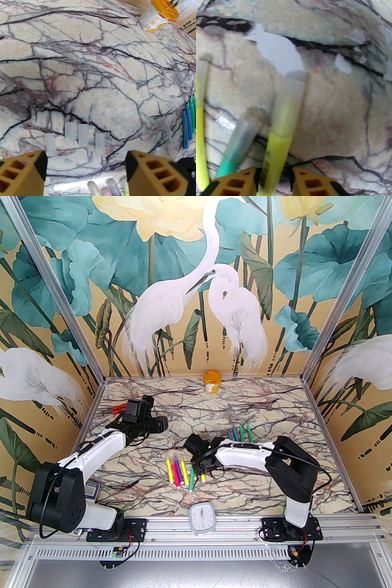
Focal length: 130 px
Query: Is the green pen near <229, 161> sitting left or right of the fingertips?
Result: left
Query: Find the gripper-frame vertical offset from the pointing axis to the yellow pen near <277, 151>.
Result: up by 20mm
